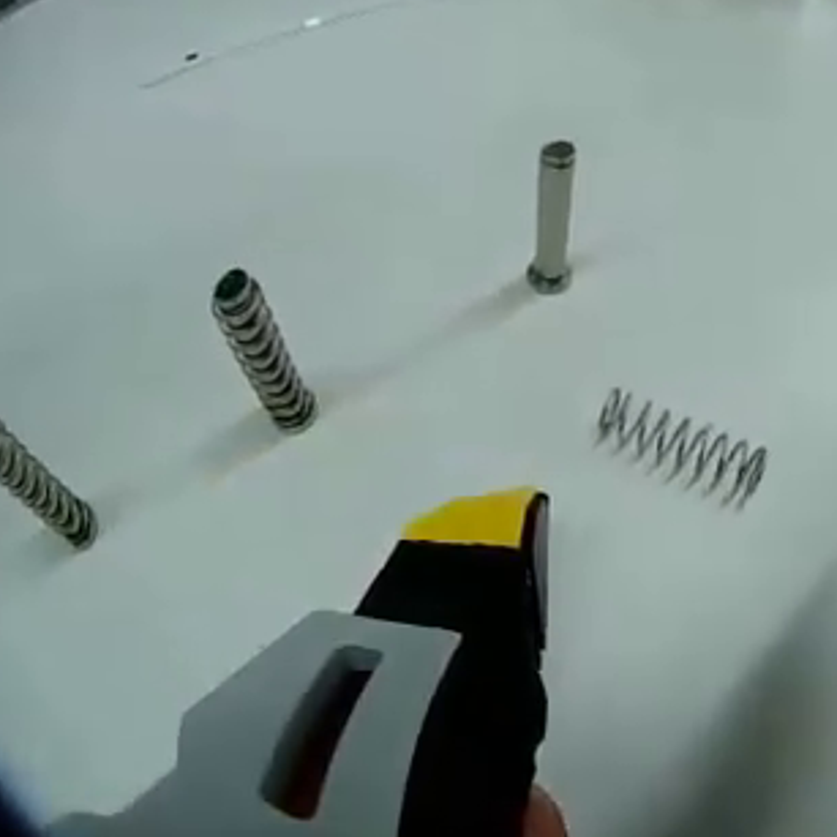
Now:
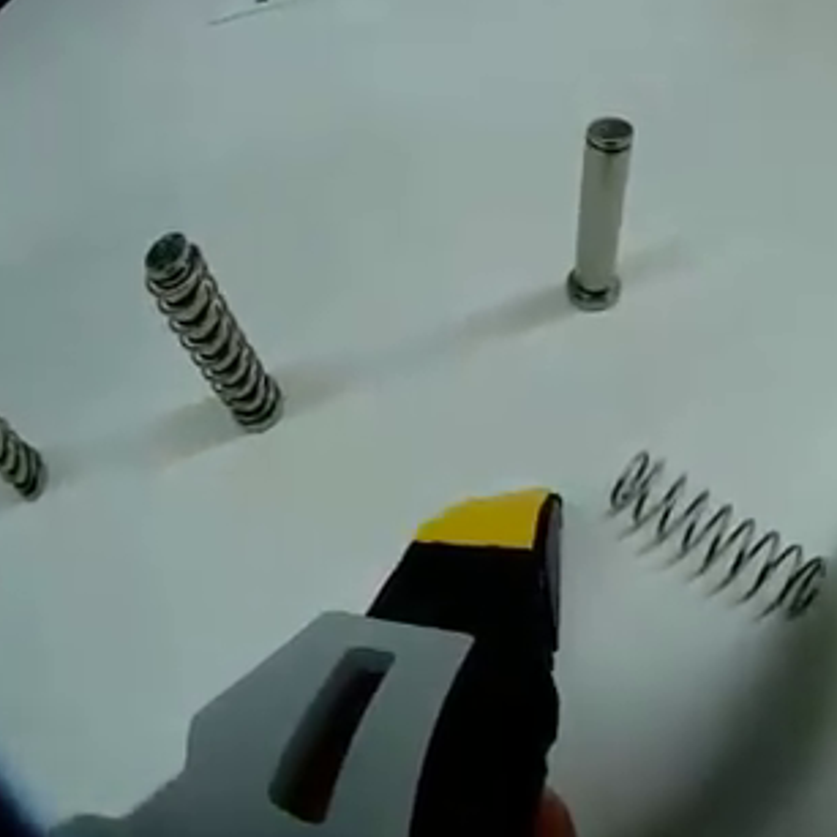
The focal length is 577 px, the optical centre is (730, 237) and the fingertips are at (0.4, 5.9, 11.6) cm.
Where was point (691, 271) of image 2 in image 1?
[632, 253]
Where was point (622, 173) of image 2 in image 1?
[569, 182]
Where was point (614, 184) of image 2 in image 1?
[565, 192]
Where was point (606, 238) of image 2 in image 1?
[559, 235]
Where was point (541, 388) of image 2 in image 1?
[526, 360]
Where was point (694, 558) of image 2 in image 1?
[668, 464]
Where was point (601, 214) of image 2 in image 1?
[555, 217]
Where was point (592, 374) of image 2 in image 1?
[563, 348]
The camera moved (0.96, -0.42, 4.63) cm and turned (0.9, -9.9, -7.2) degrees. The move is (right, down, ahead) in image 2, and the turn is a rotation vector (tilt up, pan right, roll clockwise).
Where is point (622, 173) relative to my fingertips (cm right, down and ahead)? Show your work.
Same point in image 1: (569, 182)
Lens distortion: too large to triangulate
Depth by eye ≈ 14.2 cm
Right of the camera = (x − centre x) × depth / focal length = (622 − 730) × 14.2 / 577 = -2.7 cm
Down from the camera = (y − centre y) × depth / focal length = (173 − 237) × 14.2 / 577 = -1.6 cm
Offset = (right, down, depth) − fingertips = (-2.7, -1.6, 14.2) − (0.4, 5.9, 11.6) = (-3.1, -7.5, 2.6) cm
Between the fingers? no
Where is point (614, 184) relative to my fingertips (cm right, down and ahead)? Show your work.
Same point in image 1: (565, 192)
Lens distortion: small
Corrected for the turn = (565, 192) rotated by (-0.9, 9.9, 7.2) degrees = (675, 189)
Shift in x = 675 − 614 = 61 px
Pixels from centre = 675 − 730 = -55 px
Depth = (focal length × move right − pixels from centre × move ahead) / shift = (577 × 0.96 − (-55) × 4.63) / 61 = (553.92 − (-254.65)) / 61 = 808.57 / 61 = 13.3 cm
Right of the camera = (x − centre x) × depth / focal length = (614 − 730) × 13.3 / 577 = -2.7 cm
Down from the camera = (y − centre y) × depth / focal length = (184 − 237) × 13.3 / 577 = -1.2 cm
Offset = (right, down, depth) − fingertips = (-2.7, -1.2, 13.3) − (0.4, 5.9, 11.6) = (-3.1, -7.1, 1.7) cm
Between the fingers? no
